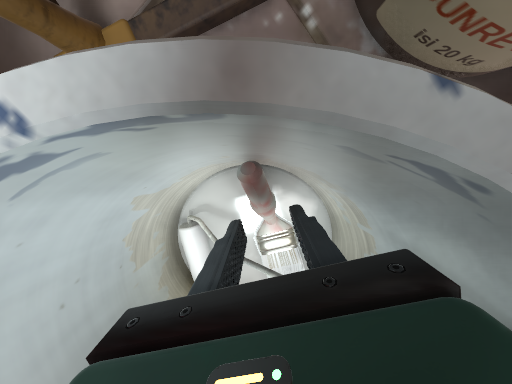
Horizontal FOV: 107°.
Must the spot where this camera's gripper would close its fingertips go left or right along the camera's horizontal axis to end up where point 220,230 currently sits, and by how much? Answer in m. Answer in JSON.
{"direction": "left", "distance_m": 0.061}

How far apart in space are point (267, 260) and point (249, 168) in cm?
16.7

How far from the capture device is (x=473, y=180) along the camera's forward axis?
1.71 inches

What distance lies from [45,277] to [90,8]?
0.294 m

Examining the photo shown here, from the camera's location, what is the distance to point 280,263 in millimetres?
264

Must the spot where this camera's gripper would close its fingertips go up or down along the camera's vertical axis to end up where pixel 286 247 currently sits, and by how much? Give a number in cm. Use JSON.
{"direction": "down", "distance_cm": 4.5}

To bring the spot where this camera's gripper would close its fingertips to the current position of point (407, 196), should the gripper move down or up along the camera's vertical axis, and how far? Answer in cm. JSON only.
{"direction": "up", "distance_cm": 2.9}

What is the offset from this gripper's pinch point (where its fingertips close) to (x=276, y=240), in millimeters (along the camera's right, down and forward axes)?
(17, 36, 76)

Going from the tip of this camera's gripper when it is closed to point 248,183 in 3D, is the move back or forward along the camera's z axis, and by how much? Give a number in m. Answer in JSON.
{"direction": "back", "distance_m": 0.038}

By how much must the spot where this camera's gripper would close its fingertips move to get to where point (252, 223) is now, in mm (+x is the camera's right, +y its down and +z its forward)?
(-16, 13, 78)

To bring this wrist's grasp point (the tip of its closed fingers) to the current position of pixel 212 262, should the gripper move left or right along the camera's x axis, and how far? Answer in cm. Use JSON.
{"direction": "left", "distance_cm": 3.8}

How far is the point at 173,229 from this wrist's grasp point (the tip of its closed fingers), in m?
0.145

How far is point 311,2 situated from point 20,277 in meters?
0.337

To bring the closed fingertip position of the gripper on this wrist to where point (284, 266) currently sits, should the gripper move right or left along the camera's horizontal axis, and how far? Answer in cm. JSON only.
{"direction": "right", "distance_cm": 2.9}

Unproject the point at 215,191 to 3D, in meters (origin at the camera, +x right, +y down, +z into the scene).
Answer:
(-0.054, -0.001, 0.252)

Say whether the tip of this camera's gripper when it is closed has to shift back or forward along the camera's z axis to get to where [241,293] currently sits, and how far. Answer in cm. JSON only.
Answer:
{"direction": "back", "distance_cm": 11.5}

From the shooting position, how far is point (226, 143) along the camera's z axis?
0.077 metres

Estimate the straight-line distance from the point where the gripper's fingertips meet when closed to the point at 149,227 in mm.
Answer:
126

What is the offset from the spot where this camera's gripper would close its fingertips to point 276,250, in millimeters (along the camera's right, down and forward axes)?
(17, 50, 78)

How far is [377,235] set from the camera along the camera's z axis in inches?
6.22
